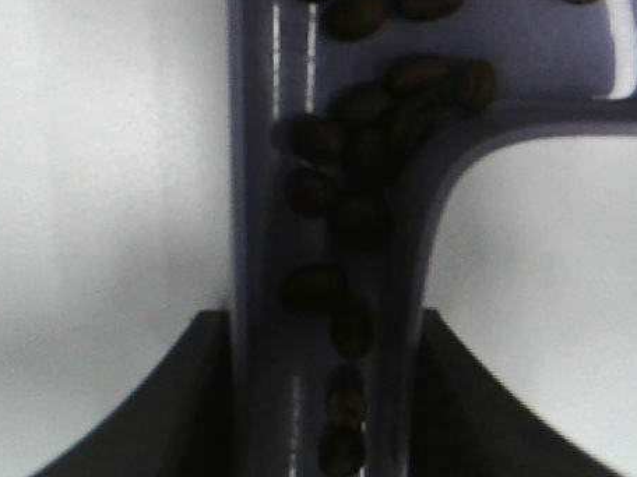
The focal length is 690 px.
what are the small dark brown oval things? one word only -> beans
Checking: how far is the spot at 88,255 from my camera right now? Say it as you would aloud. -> One hundred eighteen millimetres
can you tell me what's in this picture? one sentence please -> a close-up of a dark, shiny scoop-like container with a narrow channel holding a bunch of dark brown beans, over a plain light grey surface, with black gripper fingers on either side at the bottom.
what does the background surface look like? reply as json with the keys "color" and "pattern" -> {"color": "light grey", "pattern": "plain"}
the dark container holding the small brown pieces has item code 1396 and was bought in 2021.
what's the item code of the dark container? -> the dark container's item code is 1396.
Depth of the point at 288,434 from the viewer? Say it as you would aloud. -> One hundred twenty-eight millimetres
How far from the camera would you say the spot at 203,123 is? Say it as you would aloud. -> One hundred fourteen millimetres
